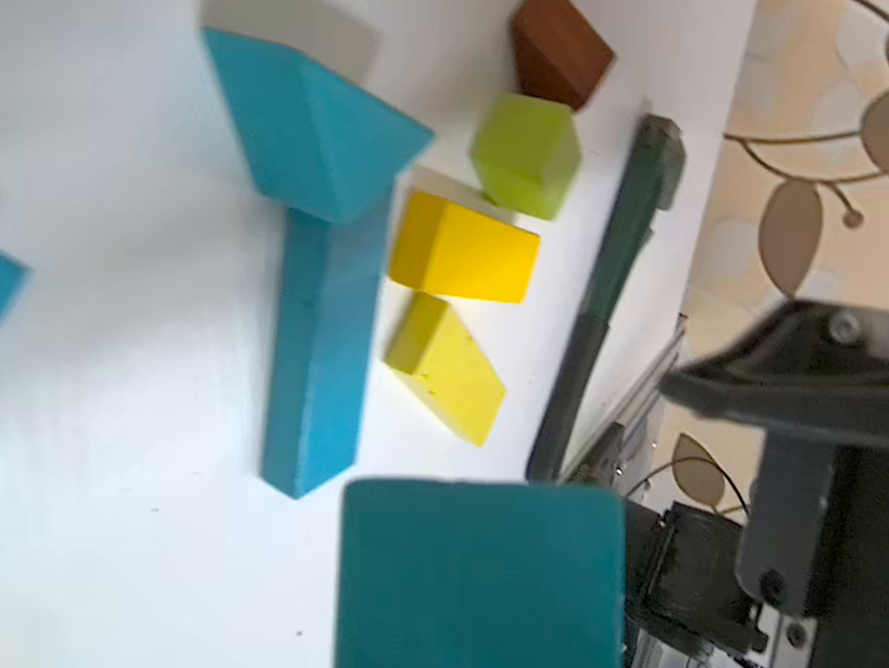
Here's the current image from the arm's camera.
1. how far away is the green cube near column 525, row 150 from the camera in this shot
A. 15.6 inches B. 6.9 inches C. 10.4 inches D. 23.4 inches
C.
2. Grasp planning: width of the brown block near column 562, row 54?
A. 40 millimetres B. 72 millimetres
A.
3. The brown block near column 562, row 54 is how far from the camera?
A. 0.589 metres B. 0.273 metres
B.
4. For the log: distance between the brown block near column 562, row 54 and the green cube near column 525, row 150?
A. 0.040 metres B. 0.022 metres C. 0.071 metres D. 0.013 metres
A.
